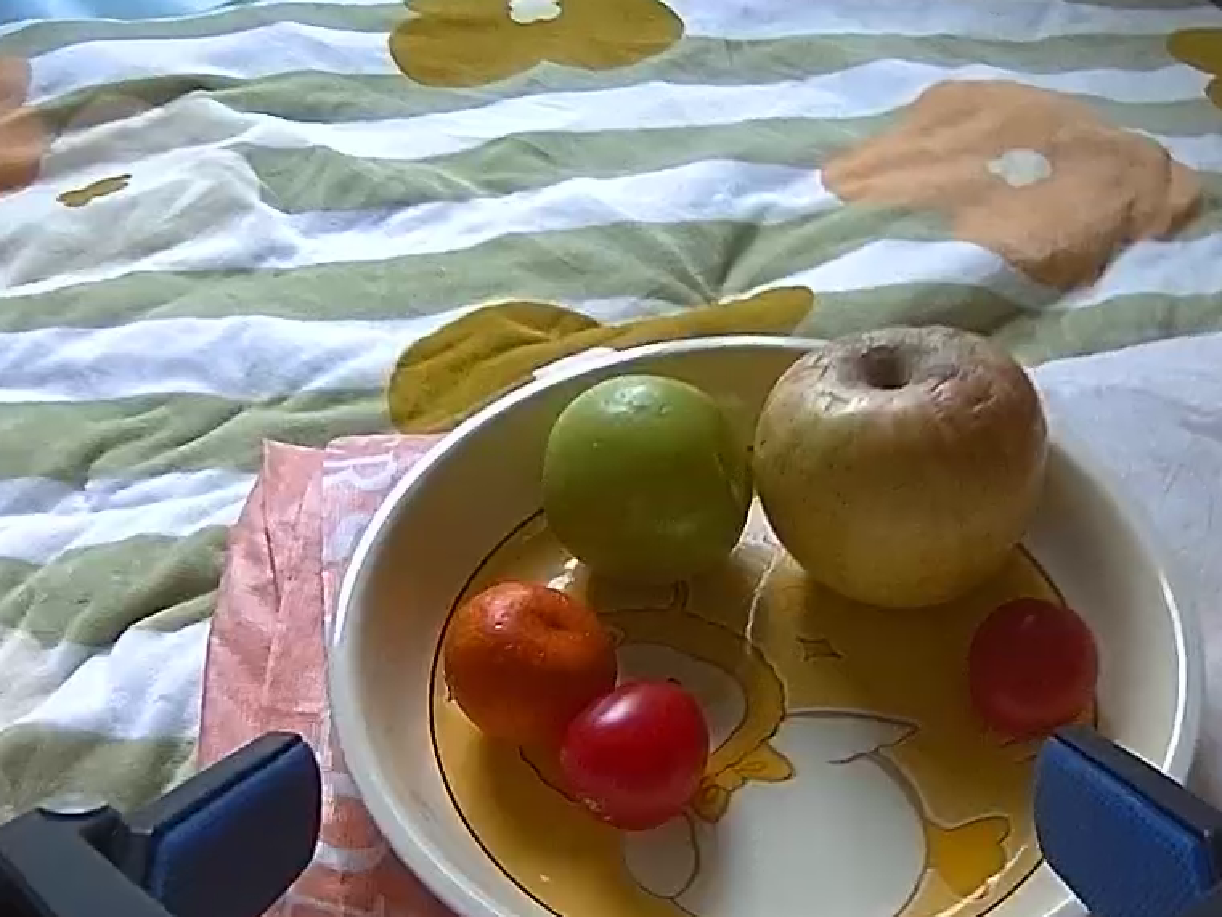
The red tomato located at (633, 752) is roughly 3 cm across.
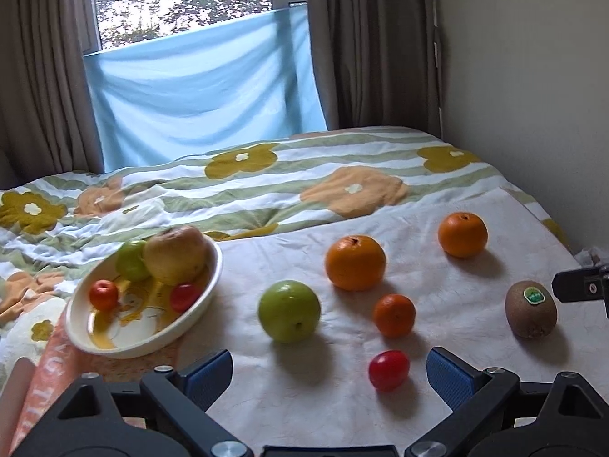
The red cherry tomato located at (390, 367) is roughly 3 cm across.
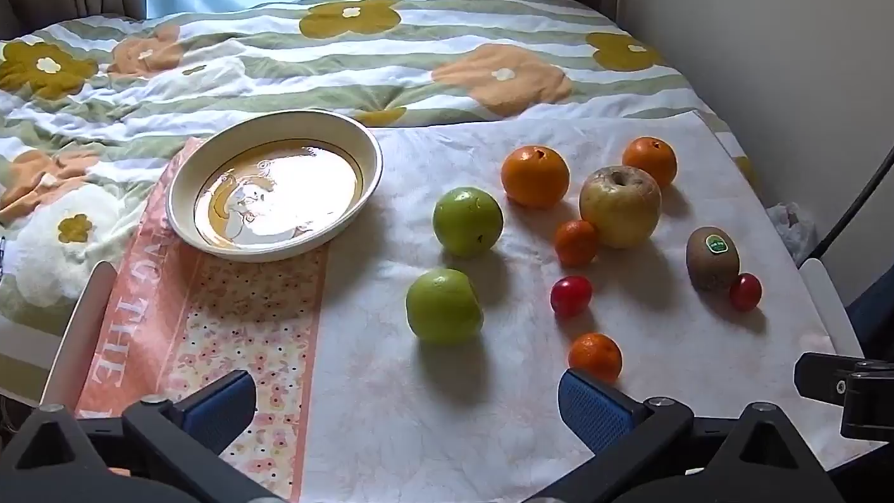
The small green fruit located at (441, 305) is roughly 5 cm across.
